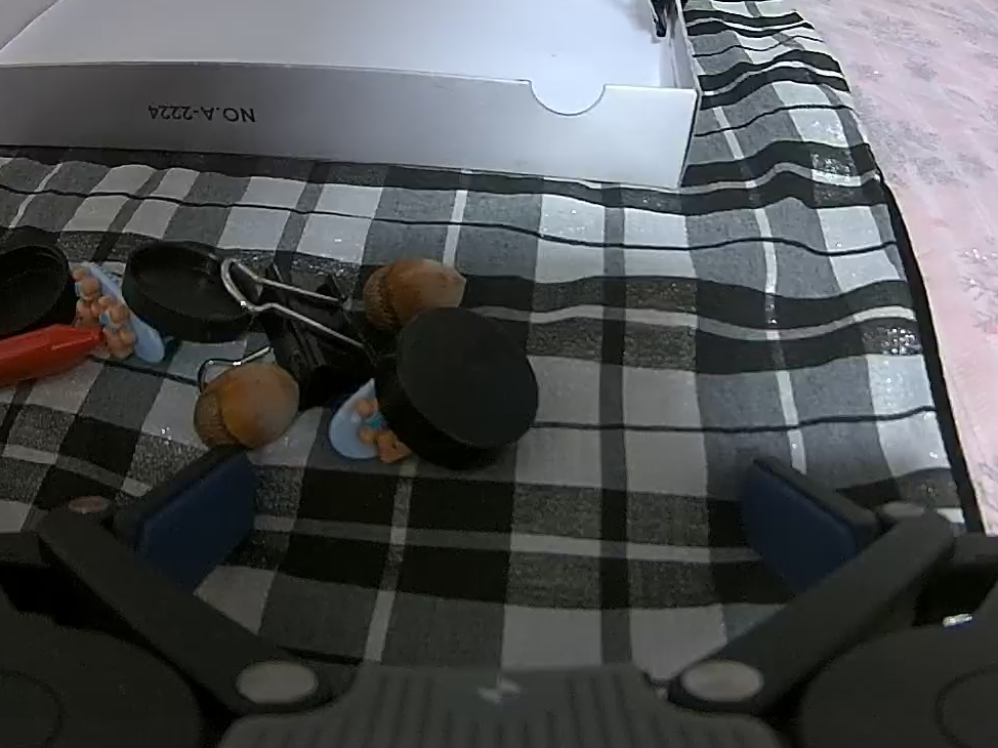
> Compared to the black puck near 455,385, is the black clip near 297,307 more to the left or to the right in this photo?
left
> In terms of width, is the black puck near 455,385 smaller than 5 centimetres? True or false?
True
